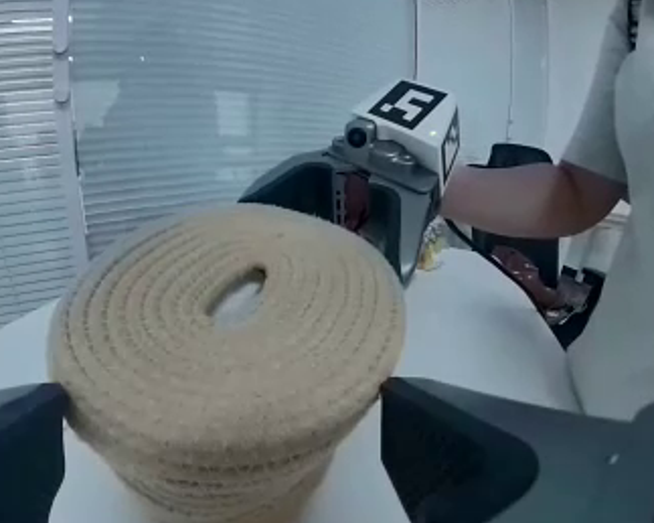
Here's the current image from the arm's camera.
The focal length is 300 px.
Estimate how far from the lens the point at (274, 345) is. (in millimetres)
107 mm from the camera.
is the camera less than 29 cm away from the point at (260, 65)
no
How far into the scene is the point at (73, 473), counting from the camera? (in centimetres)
I'd say 13.1 cm.
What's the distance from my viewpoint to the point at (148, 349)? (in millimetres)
It's 94 mm away.
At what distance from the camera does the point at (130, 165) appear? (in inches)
Roughly 20.5 in from the viewpoint.
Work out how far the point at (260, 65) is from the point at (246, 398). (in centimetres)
~75.7 cm
